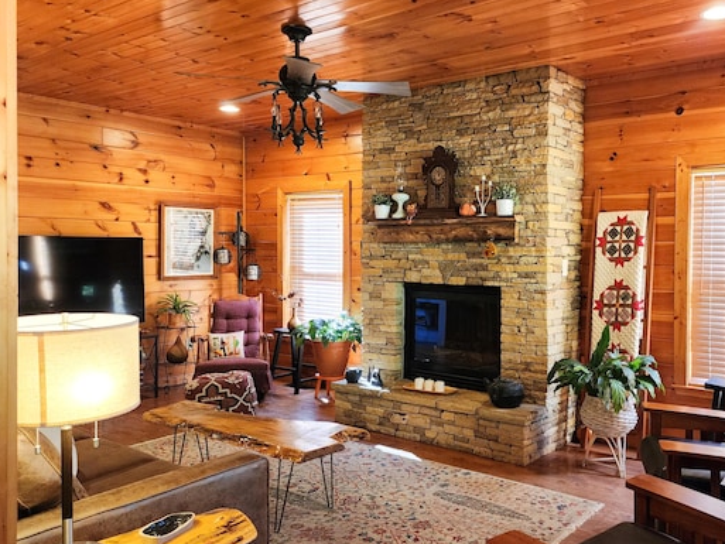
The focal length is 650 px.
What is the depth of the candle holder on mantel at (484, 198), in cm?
494.9
